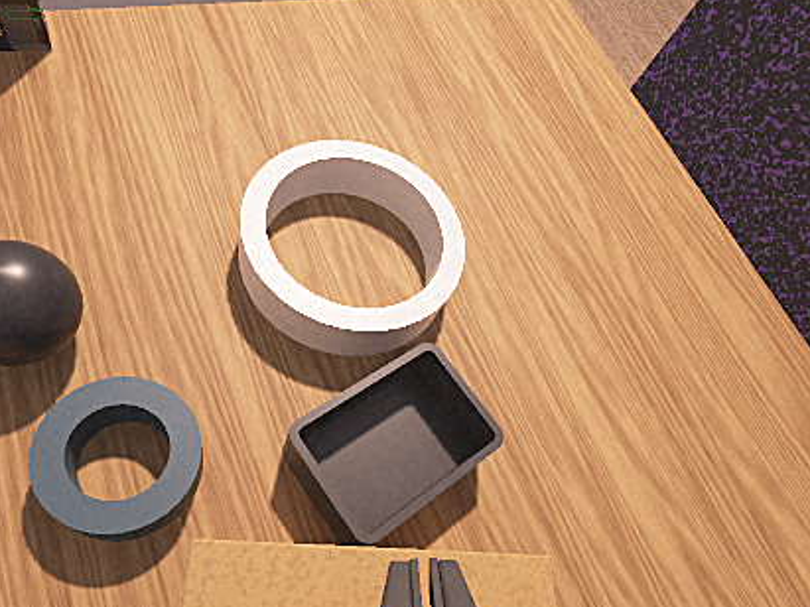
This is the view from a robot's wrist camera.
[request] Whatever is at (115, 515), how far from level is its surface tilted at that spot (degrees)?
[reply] 0
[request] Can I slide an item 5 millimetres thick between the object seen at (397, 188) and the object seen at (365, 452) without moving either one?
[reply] yes
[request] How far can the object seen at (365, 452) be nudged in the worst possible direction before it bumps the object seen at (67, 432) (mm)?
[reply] 29
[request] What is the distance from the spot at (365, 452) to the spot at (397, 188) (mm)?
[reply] 123
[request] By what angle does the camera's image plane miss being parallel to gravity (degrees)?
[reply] 56
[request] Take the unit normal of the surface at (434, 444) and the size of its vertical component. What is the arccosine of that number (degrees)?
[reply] 0
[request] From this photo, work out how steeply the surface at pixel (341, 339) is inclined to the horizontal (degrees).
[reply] 90
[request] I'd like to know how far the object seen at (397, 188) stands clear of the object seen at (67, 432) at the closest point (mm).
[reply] 51
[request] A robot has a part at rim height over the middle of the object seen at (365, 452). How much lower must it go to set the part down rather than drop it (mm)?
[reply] 22
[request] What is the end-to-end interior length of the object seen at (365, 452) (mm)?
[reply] 62
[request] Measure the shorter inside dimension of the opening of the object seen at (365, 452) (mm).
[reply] 42
